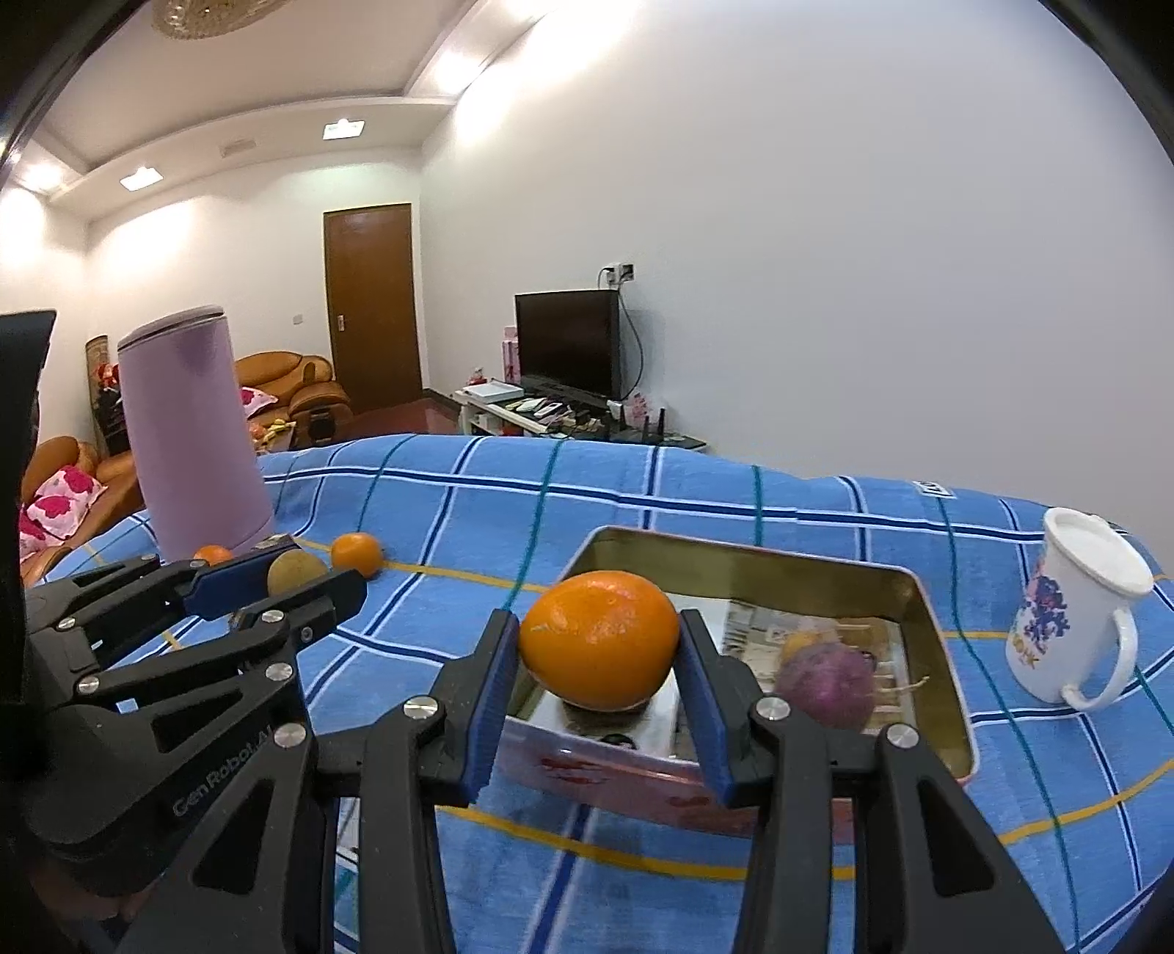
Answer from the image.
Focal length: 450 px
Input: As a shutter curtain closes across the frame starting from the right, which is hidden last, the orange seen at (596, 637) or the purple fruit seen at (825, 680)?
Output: the orange
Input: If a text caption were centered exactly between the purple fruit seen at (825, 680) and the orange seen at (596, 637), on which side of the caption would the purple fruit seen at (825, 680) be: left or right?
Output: right
